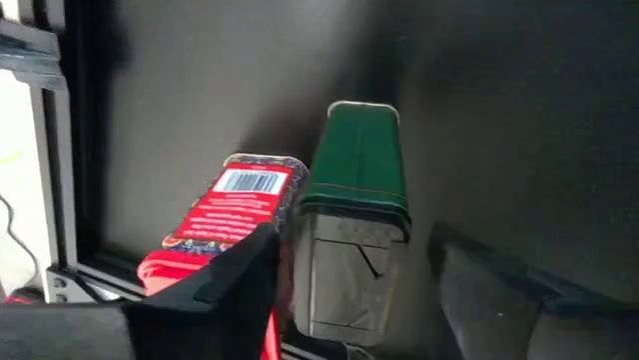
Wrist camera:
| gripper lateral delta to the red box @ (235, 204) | 4.9 cm to the left |
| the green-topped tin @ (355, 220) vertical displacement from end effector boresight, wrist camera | 1.6 cm up |
